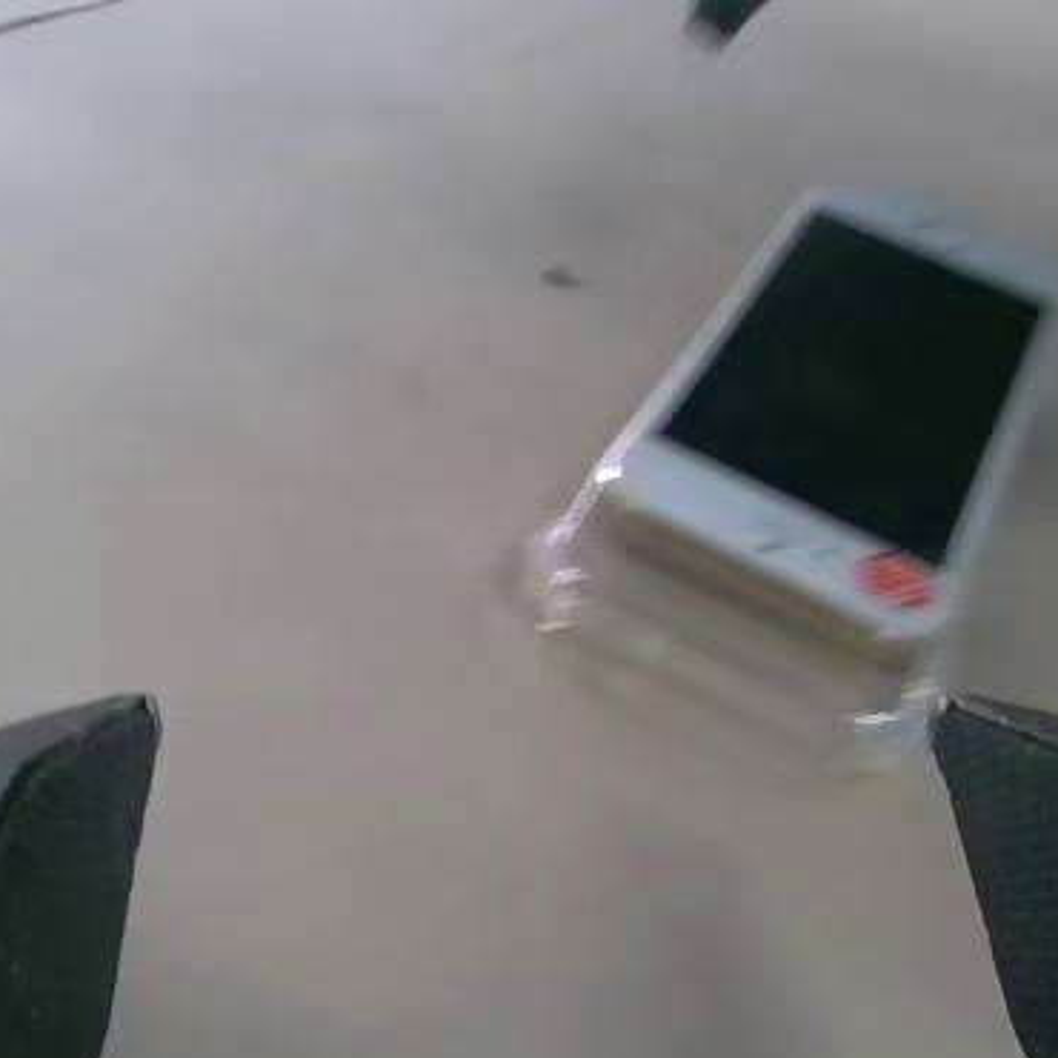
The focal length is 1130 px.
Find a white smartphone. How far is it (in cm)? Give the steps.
Pixel: (827, 444)
Edges: (703, 335), (1007, 473)
Span in pixels = sqrt((1007 - 703)^2 + (473 - 335)^2) = 334 px
Real span ≈ 5.6 cm
Depth = focal length * real span / span in pixels = 1130 * 5.6 / 334 = 18.9 cm
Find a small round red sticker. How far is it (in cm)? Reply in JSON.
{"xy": [890, 579], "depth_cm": 16.7}
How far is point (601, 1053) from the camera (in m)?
0.12
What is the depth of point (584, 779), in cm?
14.6
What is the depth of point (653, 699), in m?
0.16
